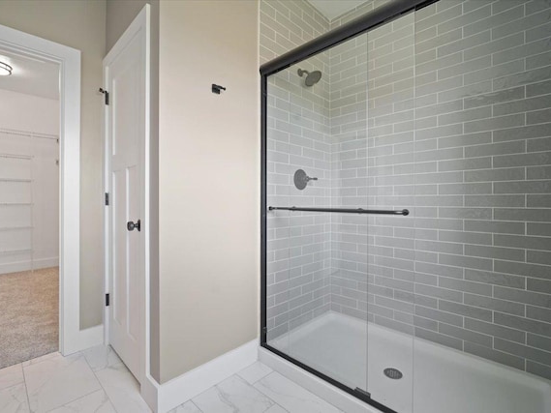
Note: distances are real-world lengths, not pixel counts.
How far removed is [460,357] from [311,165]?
163cm

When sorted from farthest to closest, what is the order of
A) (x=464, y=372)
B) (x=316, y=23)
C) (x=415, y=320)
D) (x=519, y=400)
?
(x=316, y=23) > (x=415, y=320) > (x=464, y=372) > (x=519, y=400)

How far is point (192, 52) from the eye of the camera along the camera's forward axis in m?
1.51

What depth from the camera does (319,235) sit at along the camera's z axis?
2048 millimetres

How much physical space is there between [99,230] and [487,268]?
9.05 feet

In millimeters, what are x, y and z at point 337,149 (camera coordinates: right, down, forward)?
(460, -421, 1935)

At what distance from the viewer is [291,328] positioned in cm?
192

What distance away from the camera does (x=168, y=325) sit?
4.64ft

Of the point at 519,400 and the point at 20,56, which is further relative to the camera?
the point at 20,56

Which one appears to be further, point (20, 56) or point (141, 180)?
point (20, 56)

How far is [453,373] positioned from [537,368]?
418mm

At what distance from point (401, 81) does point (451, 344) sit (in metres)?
1.85

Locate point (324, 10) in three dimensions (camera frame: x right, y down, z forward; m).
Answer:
(0.47, -1.85, 2.48)

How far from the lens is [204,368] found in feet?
5.08

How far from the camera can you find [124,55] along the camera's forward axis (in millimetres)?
1799

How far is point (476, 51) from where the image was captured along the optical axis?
1652 millimetres

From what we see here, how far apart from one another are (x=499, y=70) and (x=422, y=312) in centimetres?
166

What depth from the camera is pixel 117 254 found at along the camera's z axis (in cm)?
191

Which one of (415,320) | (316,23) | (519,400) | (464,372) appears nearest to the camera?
(519,400)

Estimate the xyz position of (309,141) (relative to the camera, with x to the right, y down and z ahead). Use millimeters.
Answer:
(261, -494, 2007)

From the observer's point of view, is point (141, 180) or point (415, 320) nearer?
point (141, 180)

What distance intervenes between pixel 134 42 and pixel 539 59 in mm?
2253

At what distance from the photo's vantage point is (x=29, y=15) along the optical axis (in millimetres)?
1815
